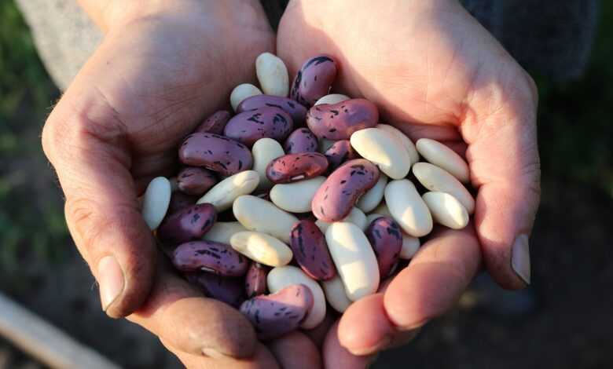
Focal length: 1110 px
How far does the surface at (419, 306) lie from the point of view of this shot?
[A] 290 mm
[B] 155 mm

A

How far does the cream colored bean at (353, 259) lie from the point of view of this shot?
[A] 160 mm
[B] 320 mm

B

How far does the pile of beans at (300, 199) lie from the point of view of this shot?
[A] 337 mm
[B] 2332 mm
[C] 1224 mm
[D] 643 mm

A

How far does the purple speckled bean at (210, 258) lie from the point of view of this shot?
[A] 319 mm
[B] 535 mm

A

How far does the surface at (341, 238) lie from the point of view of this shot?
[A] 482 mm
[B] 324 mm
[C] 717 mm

B

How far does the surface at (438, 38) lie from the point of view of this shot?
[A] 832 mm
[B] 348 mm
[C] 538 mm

B

